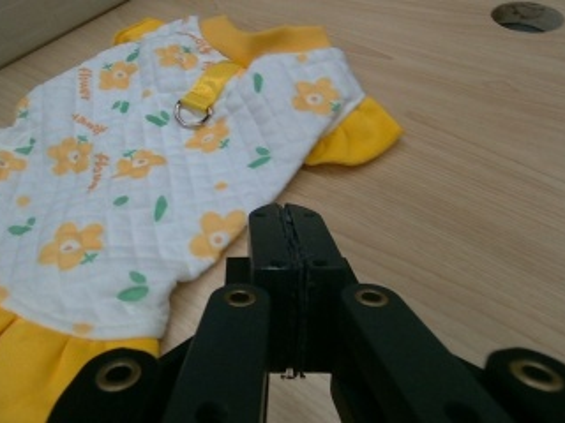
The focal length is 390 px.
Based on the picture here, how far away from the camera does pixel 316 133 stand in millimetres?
213

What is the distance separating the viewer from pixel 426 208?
20.1cm

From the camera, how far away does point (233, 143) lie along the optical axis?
0.728 ft

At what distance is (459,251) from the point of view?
0.607 ft

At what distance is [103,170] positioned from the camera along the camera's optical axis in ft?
0.69

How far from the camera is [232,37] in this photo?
273mm

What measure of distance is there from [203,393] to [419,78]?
0.884 ft

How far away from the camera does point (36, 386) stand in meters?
0.14

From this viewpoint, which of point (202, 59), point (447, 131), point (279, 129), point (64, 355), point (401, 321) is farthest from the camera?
point (202, 59)

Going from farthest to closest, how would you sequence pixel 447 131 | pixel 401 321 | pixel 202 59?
pixel 202 59, pixel 447 131, pixel 401 321

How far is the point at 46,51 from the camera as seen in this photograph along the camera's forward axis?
12.48 inches

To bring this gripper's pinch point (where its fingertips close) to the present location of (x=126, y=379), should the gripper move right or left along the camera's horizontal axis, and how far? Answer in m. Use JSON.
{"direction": "left", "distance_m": 0.022}

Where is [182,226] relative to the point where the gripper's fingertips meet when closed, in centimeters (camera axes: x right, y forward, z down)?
(-4.8, 7.2, 0.1)

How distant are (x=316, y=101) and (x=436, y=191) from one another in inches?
3.23

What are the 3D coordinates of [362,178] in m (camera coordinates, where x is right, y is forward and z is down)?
(0.043, 0.214, -0.018)

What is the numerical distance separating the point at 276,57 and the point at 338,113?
0.06m

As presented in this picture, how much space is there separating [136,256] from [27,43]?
0.26 metres

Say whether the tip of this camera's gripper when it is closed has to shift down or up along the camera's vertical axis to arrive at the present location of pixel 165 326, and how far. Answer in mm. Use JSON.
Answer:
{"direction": "down", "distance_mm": 43}

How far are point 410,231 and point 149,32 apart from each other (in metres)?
0.26

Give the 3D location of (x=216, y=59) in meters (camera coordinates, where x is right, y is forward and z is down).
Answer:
(-0.047, 0.265, -0.107)

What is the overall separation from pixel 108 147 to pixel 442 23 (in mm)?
270

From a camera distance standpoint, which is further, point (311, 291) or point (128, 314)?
point (128, 314)

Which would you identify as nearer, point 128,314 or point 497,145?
point 128,314

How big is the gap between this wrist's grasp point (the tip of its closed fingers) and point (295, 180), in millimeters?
105

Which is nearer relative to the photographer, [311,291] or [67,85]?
[311,291]

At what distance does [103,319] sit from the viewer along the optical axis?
15.2 centimetres

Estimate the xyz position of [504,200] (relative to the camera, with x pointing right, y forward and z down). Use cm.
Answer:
(11.1, 20.3, -0.6)
